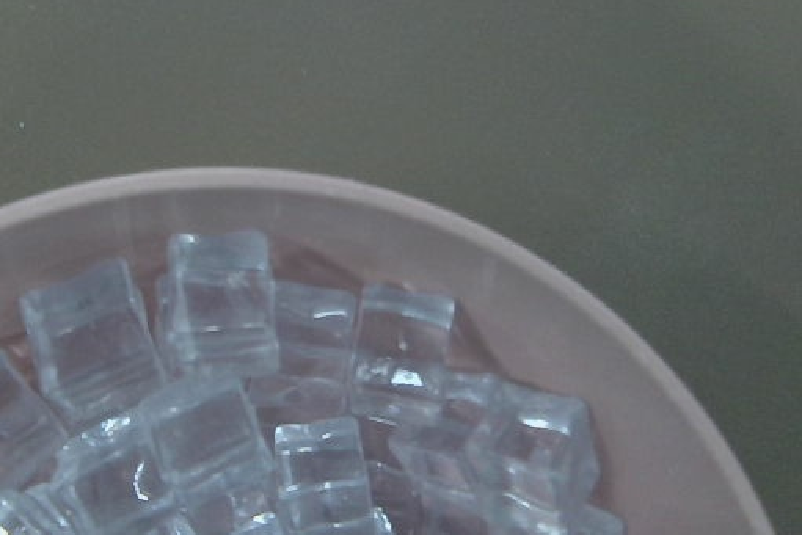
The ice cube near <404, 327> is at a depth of 15.6cm.
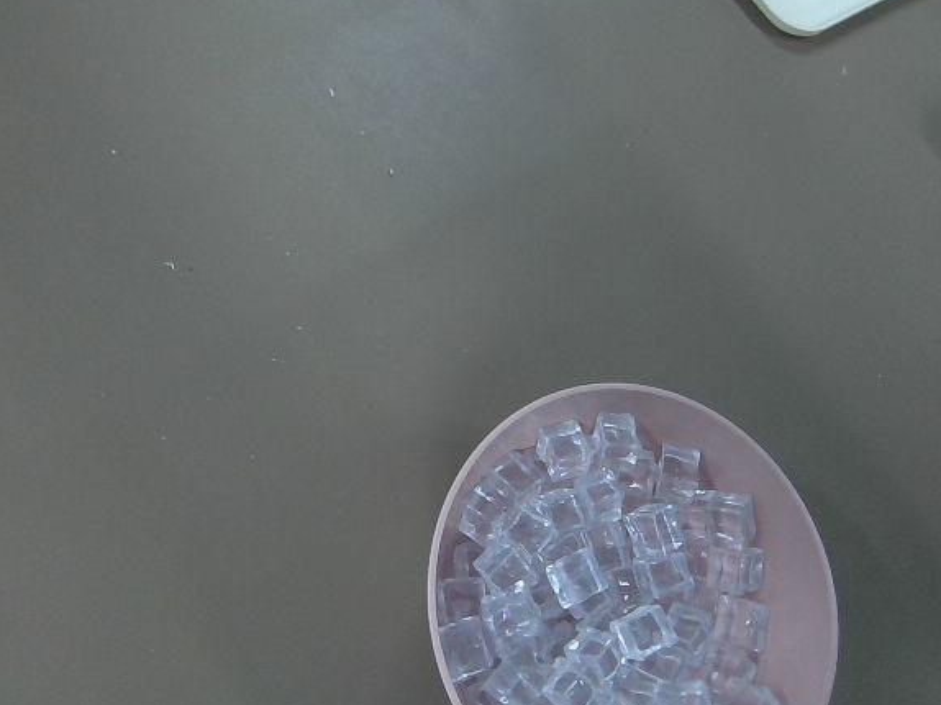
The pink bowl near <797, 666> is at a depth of 36.8cm.
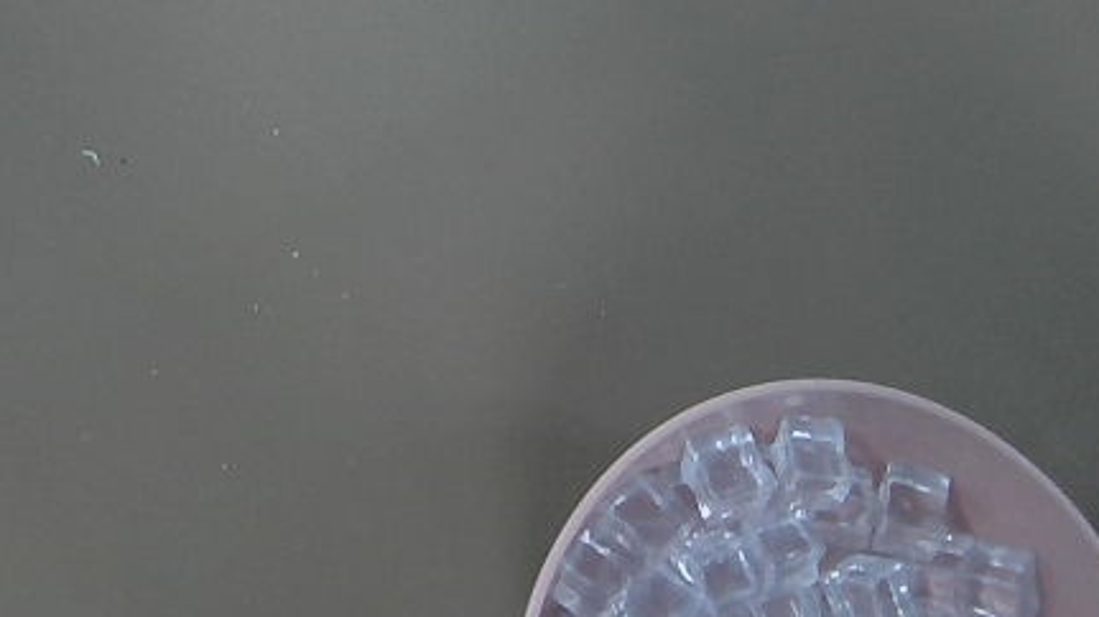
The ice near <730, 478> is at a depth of 38.0cm.
